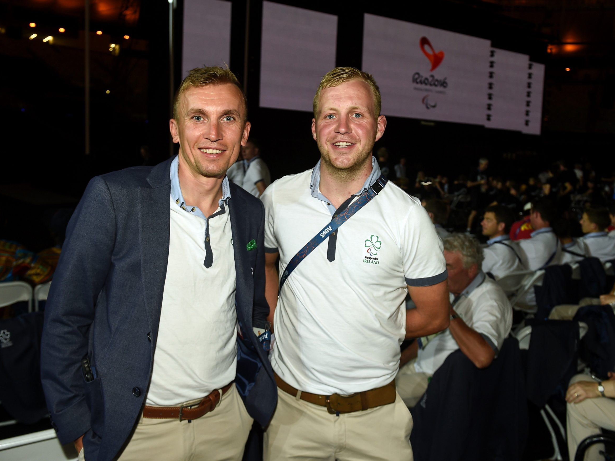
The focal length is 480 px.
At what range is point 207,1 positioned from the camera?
6.62 m

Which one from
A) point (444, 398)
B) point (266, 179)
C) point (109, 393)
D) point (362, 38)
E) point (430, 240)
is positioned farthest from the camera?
point (362, 38)

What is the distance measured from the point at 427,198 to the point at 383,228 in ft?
13.4

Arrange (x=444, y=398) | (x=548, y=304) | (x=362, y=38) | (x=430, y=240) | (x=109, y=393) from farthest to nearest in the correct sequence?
1. (x=362, y=38)
2. (x=548, y=304)
3. (x=444, y=398)
4. (x=430, y=240)
5. (x=109, y=393)

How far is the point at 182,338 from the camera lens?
4.36 ft

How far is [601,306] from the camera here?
2.63 meters

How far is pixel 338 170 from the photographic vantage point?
5.02ft

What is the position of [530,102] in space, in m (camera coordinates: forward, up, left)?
(11.89, 3.15, -5.48)

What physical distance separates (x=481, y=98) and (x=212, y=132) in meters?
10.5

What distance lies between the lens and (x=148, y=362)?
126cm

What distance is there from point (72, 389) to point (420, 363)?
1765mm

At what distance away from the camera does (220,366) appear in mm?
1426

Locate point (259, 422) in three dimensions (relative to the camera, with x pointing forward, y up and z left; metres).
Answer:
(1.56, -0.63, 0.16)

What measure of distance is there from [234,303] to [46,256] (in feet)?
7.96

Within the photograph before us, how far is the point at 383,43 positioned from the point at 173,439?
8.75m

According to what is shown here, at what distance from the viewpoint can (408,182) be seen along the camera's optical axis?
10.1 metres

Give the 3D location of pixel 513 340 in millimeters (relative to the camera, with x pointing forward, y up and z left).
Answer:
(2294, -524, -979)

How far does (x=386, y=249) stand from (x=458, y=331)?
2.55 feet

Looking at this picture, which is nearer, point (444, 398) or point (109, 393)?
point (109, 393)

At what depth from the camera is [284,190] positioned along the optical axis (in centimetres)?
166

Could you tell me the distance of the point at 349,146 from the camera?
1515mm

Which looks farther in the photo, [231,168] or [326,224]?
[231,168]

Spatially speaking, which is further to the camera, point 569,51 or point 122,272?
point 569,51
